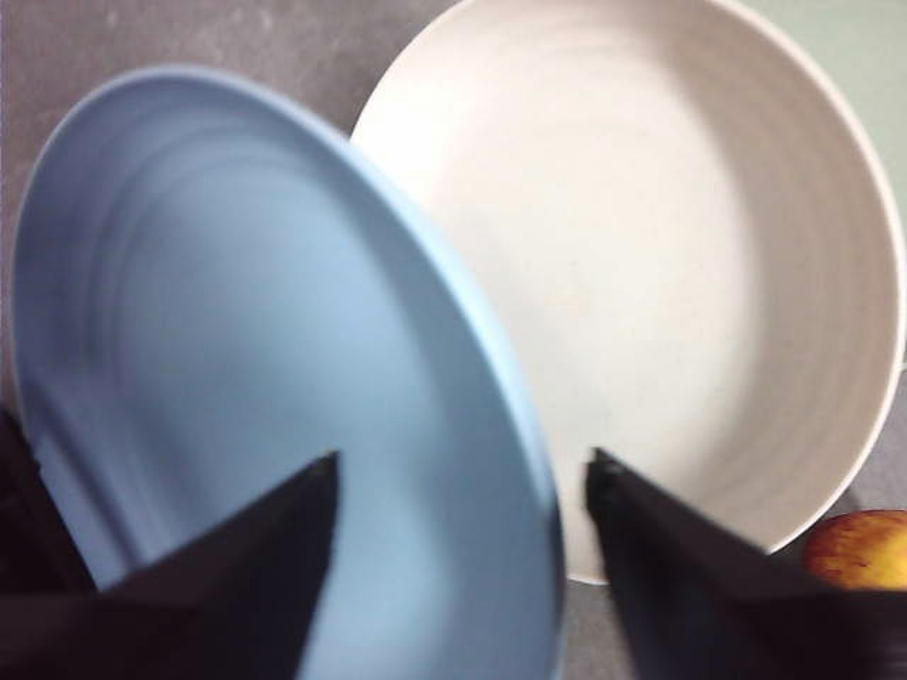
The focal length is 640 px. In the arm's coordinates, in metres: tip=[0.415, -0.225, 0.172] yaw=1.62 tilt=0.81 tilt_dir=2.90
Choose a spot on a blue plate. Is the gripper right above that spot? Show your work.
Blue plate: at (254, 326)
Where the gripper would land: (429, 496)
Gap right in the image ~ -0.048 m
Gap up in the image ~ 0.048 m
Image right, in the arm's axes = (cos(yaw), sin(yaw)) = (cos(1.62), sin(1.62)) = (-0.049, 0.999)
Image up, in the arm's axes = (-sin(yaw), cos(yaw)) = (-0.999, -0.049)
Move = gap right * image right + gap up * image up = -0.048 * (-0.049, 0.999) + 0.048 * (-0.999, -0.049) = (-0.046, -0.050) m
Target = tip + move = (0.415, -0.225) + (-0.046, -0.050) = (0.369, -0.275) m
Length of the move = sqrt((-0.046)**2 + (-0.050)**2) = 0.068 m
Lined up (within 0.02 m)? 0.068 >= 0.02, so no
